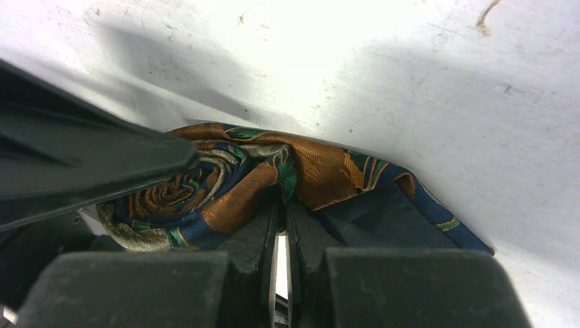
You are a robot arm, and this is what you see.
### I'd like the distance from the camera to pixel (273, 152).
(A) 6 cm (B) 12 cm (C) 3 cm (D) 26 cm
(B)

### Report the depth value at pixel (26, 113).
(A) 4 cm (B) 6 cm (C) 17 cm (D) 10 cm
(D)

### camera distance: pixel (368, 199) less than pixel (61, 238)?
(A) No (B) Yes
(B)

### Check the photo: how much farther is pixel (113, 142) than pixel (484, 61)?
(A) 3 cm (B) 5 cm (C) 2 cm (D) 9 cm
(A)

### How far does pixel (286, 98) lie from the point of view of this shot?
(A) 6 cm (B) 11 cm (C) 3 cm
(B)

